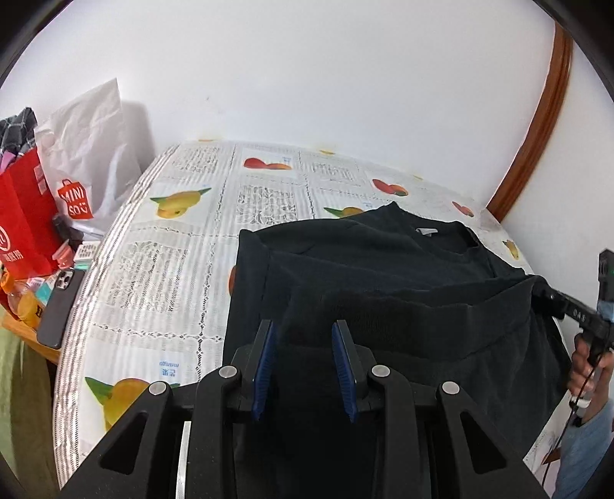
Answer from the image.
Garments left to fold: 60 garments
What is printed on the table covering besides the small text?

Colourful fruit

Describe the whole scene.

A black garment is spread over a table with a printed covering, and dark gripper jaws reach in from the bottom. At the right, a hand holds another gripper device that is pinching the cloth. Bags and small items sit on the left, against a plain white wall.

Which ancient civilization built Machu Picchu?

The Inca civilization built Machu Picchu in the 15th century.

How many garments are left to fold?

60 garments

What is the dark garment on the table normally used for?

Wearing as clothing

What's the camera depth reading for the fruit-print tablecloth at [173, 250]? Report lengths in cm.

21.0 centimetres.

